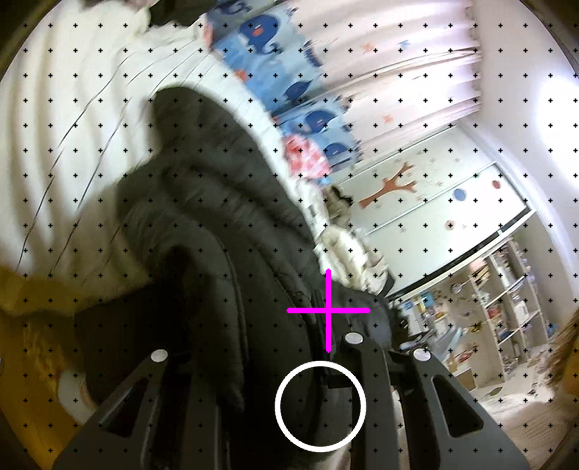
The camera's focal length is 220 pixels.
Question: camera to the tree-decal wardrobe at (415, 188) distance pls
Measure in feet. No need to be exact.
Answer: 6

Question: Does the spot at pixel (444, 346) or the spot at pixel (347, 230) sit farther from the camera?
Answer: spot at pixel (347, 230)

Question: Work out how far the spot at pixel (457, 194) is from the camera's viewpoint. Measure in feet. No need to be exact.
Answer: 5

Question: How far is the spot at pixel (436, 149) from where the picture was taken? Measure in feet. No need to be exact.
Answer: 6

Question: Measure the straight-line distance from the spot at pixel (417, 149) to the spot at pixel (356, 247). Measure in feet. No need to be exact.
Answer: 5

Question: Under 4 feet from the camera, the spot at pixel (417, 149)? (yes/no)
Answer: no

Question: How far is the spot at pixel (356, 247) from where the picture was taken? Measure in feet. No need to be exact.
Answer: 3

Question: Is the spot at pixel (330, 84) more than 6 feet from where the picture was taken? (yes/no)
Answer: no

